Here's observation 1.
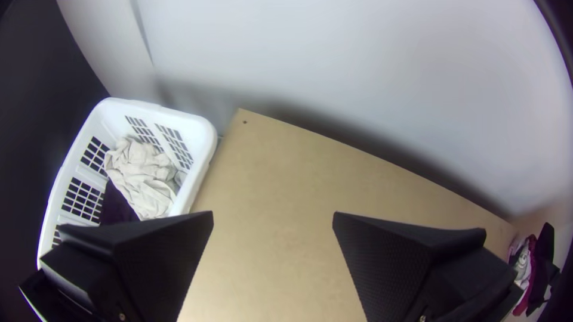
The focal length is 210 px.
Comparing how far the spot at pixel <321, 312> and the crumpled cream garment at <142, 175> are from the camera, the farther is the crumpled cream garment at <142, 175>.
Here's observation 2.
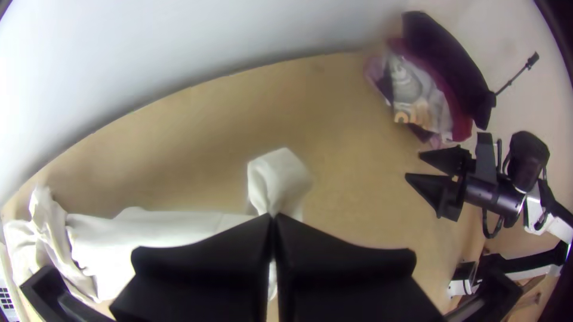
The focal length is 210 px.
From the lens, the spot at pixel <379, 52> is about 50.0cm away.
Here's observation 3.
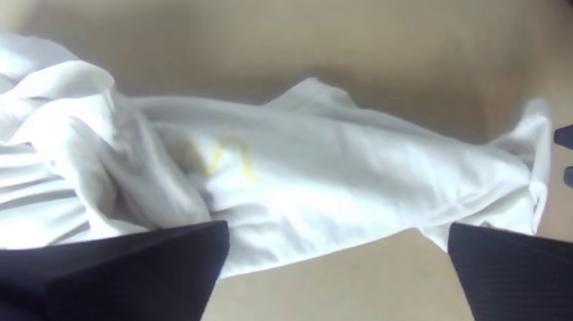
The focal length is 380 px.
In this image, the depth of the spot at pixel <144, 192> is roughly 19.2cm.
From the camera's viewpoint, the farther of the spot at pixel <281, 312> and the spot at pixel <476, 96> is the spot at pixel <476, 96>.
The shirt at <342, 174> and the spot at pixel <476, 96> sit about 16.4cm from each other.
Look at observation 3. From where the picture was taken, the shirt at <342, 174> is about 22.2cm away.
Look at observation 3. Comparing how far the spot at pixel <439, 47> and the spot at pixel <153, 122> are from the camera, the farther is the spot at pixel <439, 47>.
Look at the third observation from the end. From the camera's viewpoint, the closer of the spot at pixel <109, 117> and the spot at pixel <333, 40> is the spot at pixel <333, 40>.
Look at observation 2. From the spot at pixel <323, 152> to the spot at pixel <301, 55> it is 39.6cm.
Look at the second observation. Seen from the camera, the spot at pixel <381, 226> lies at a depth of 31.2cm.
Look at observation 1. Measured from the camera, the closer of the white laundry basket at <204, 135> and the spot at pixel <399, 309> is the spot at pixel <399, 309>.
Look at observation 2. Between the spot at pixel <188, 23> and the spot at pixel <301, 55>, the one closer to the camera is the spot at pixel <188, 23>.
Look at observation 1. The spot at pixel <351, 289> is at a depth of 27.3cm.
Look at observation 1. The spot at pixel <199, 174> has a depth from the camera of 30.4cm.
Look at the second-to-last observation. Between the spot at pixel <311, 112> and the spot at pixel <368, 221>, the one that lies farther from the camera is the spot at pixel <311, 112>.
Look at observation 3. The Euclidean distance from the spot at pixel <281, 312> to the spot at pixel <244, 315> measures 2.6cm.
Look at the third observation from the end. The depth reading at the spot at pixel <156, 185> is 47.8cm.
